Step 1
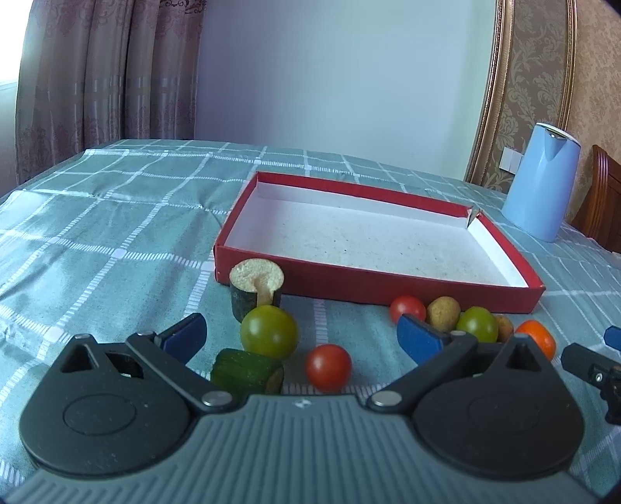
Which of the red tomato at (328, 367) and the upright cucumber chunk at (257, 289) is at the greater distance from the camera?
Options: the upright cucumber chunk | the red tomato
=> the upright cucumber chunk
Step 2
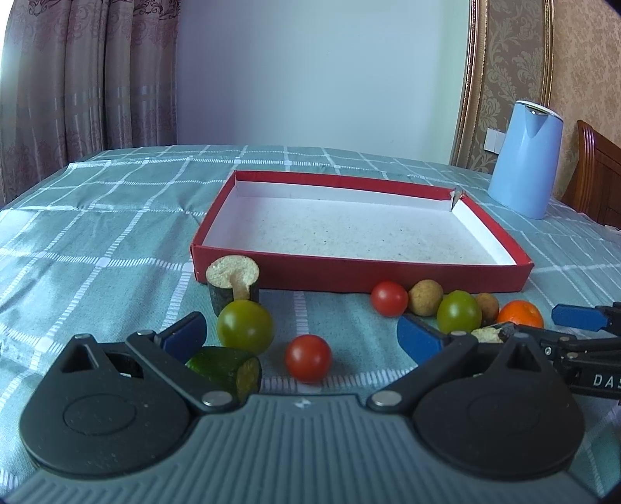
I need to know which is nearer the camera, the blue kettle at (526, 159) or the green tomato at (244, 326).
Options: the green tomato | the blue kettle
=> the green tomato
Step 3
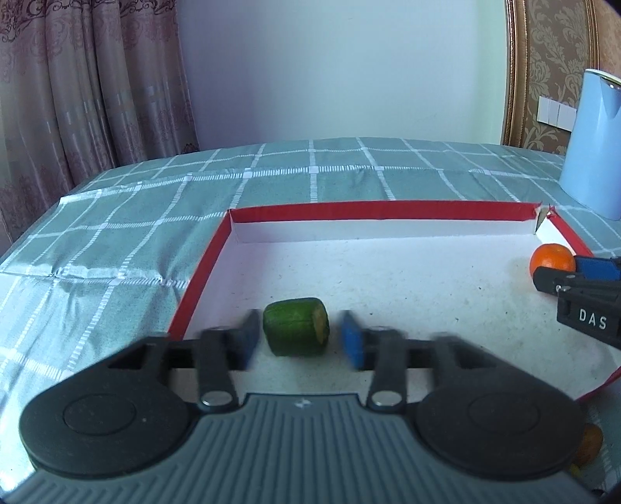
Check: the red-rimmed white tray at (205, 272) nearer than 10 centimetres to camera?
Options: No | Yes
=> No
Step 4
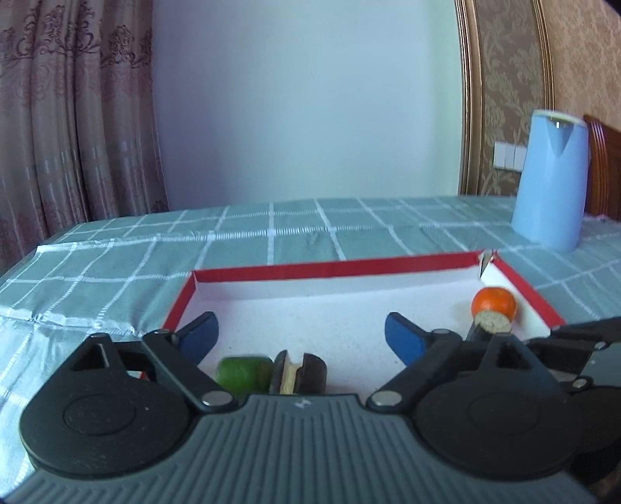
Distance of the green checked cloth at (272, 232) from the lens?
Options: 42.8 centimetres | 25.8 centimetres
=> 42.8 centimetres
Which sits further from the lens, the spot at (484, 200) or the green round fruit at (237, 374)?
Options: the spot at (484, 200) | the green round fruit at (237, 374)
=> the spot at (484, 200)
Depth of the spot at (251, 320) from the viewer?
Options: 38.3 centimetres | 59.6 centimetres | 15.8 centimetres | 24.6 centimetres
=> 24.6 centimetres
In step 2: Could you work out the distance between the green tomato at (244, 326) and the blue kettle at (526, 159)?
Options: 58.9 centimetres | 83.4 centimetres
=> 58.9 centimetres
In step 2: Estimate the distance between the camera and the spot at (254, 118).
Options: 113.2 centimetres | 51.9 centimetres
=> 113.2 centimetres
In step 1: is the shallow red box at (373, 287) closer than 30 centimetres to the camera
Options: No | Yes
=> Yes
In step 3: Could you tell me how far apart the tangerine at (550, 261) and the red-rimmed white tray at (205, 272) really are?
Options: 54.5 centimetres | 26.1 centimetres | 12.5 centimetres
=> 26.1 centimetres
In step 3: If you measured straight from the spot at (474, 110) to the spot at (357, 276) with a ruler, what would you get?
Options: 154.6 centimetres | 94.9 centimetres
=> 94.9 centimetres
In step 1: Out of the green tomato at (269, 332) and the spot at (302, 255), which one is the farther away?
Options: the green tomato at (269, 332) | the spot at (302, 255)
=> the spot at (302, 255)
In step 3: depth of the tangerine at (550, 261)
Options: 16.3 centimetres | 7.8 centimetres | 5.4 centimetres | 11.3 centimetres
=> 16.3 centimetres
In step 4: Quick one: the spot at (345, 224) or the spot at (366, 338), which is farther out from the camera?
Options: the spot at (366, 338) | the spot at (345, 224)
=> the spot at (345, 224)
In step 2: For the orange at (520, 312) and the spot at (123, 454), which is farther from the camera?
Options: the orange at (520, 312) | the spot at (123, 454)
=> the orange at (520, 312)
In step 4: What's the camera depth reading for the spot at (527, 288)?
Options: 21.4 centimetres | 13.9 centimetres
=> 21.4 centimetres
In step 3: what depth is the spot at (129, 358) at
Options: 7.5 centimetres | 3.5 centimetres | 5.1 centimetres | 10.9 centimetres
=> 7.5 centimetres
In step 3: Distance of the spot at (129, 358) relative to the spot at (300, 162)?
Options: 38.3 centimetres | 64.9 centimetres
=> 38.3 centimetres
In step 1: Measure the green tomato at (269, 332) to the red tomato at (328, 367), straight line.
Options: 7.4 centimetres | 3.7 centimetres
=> 3.7 centimetres
